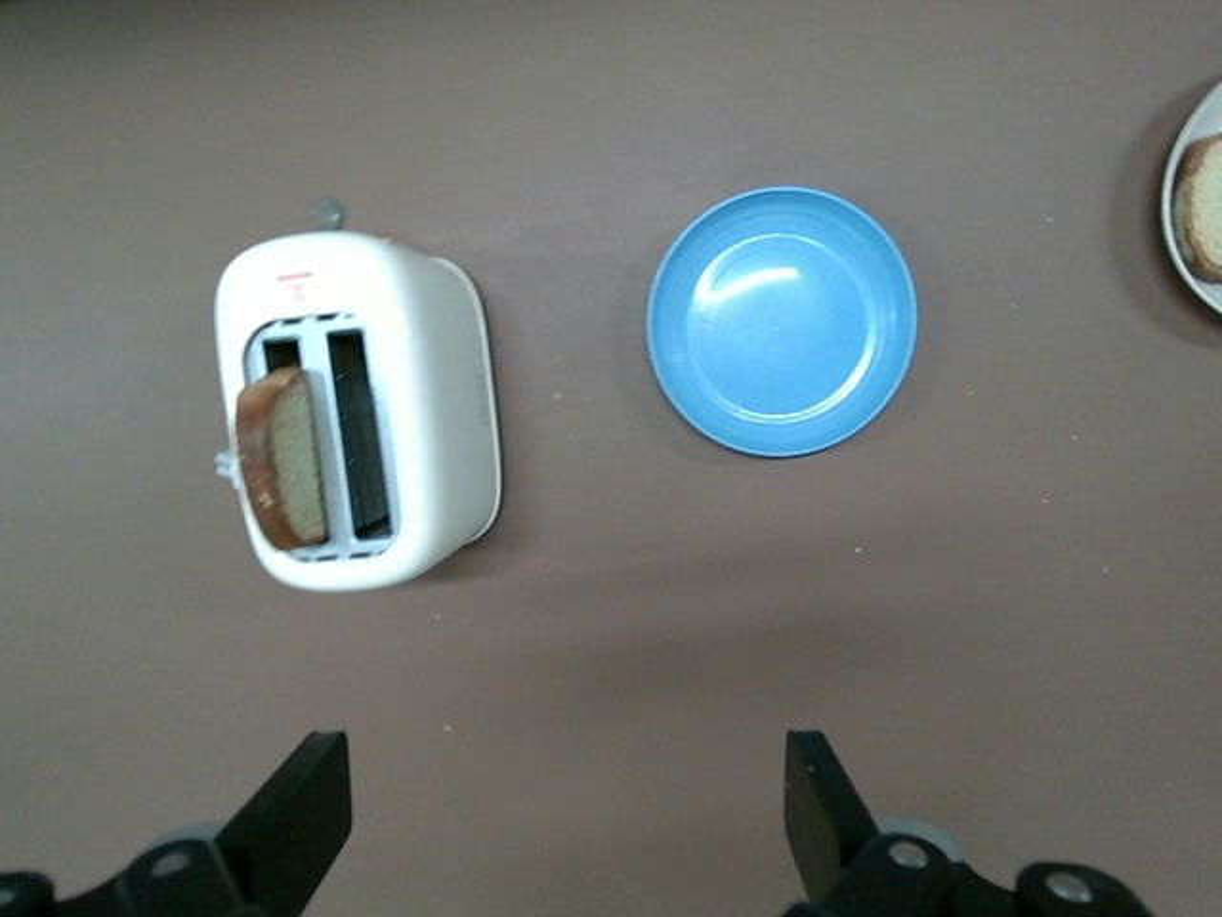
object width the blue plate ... 199 millimeters
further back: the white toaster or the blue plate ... The blue plate
